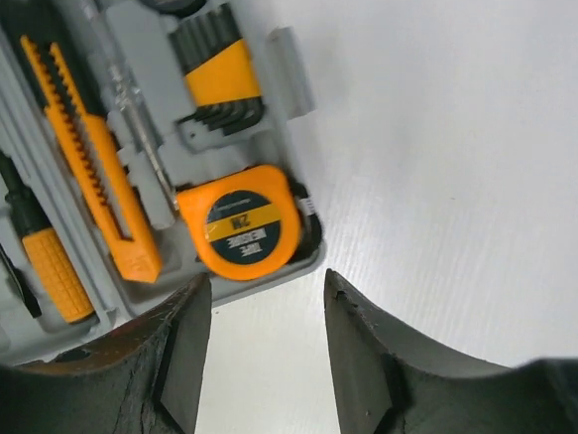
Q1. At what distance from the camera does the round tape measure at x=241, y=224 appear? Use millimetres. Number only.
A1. 204

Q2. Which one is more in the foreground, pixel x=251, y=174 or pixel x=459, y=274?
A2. pixel x=251, y=174

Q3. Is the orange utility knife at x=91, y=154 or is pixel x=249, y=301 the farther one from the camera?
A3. pixel x=249, y=301

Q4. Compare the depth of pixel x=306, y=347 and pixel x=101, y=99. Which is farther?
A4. pixel x=306, y=347

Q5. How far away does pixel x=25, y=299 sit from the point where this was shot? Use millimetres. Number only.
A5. 209

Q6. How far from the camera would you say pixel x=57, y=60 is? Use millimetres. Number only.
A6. 187

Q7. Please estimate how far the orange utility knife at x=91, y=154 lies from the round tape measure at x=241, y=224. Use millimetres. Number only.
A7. 85

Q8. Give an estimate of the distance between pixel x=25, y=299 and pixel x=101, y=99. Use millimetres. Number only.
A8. 118

